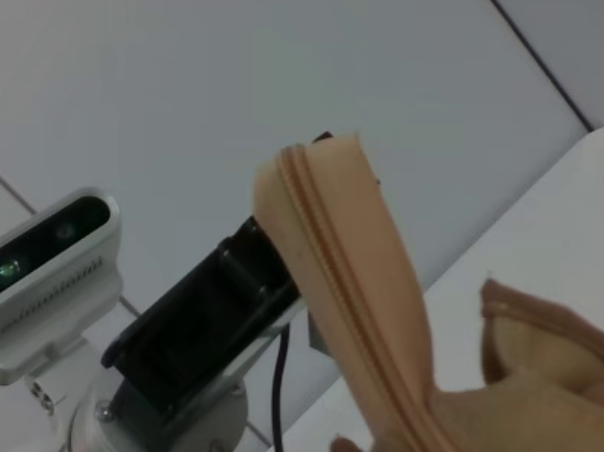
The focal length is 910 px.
distance from camera to point (80, 148)	71.9 centimeters.
depth at point (535, 291)	70.1 centimeters.
larger camera distance point (451, 254) or point (21, 127)	Point (451, 254).
measured depth of point (82, 35)	70.4 centimeters.
point (6, 85) camera range	69.4 centimeters.
point (64, 123) depth value	71.1 centimeters.
